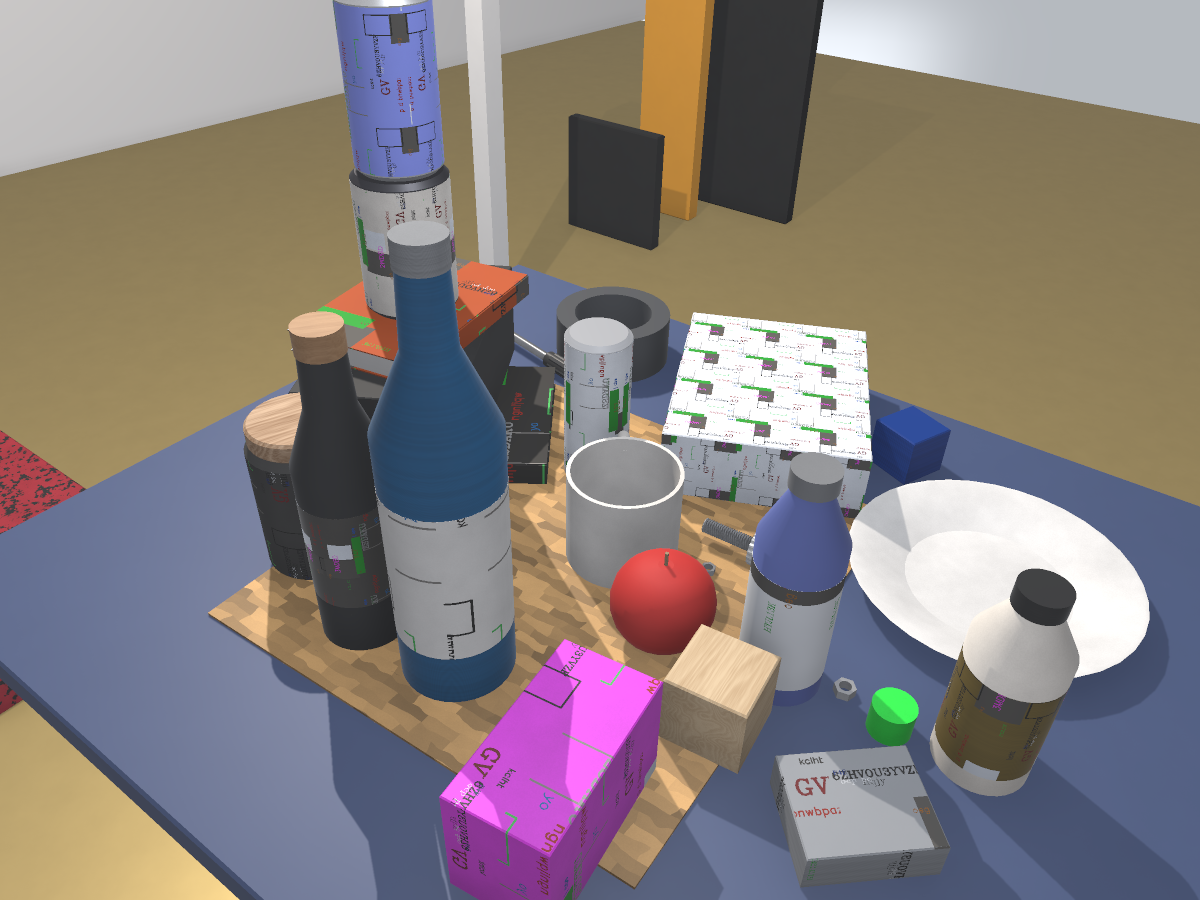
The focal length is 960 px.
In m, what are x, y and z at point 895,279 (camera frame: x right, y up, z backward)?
(0.891, 0.514, -2.899)

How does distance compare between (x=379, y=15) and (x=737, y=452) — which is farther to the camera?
(x=737, y=452)

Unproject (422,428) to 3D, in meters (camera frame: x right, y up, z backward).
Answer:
(-0.092, 0.011, -0.498)

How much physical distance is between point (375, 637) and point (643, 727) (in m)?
0.21

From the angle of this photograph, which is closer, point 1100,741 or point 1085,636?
point 1100,741

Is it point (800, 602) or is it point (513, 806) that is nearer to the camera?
point (513, 806)

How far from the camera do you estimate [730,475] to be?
30.15 inches

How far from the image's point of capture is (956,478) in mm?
817

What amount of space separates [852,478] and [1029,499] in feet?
0.49

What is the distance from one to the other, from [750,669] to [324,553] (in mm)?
270

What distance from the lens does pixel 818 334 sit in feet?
2.92

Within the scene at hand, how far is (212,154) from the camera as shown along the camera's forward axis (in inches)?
143.69

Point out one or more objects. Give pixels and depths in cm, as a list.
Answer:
- box (857, 816): 52.4 cm

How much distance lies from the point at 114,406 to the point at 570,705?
209.4 centimetres

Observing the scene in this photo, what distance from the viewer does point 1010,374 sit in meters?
2.46

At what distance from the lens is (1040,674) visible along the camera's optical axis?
509mm

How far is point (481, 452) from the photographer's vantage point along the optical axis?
0.51 metres

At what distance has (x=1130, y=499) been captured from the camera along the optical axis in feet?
2.62
